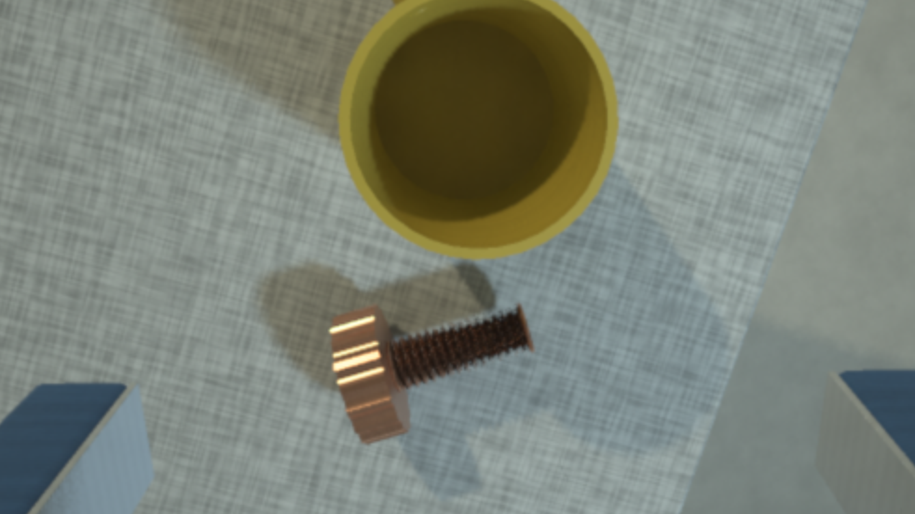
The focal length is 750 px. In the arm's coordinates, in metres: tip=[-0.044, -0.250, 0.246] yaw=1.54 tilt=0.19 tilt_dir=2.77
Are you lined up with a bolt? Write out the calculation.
Bolt: at (409, 362)
Where the gripper would land: (447, 194)
Offset right in the image ≈ -0.016 m
Offset up in the image ≈ -0.057 m
Image right, in the arm's axes = (cos(yaw), sin(yaw)) = (cos(1.54), sin(1.54)) = (0.031, 1.000)
Image up, in the arm's axes = (-sin(yaw), cos(yaw)) = (-1.000, 0.031)
Move = offset right × image right + offset up × image up = -0.016 × (0.031, 1.000) + (-0.057) × (-1.000, 0.031) = (0.057, -0.018) m
New position = tip + move = (-0.044, -0.250) + (0.057, -0.018) = (0.013, -0.268) m
Distance to move = √(0.057² + (-0.018)²) = 0.060 m
Lined up (within 0.02 m)? 0.060 ≥ 0.02, so no
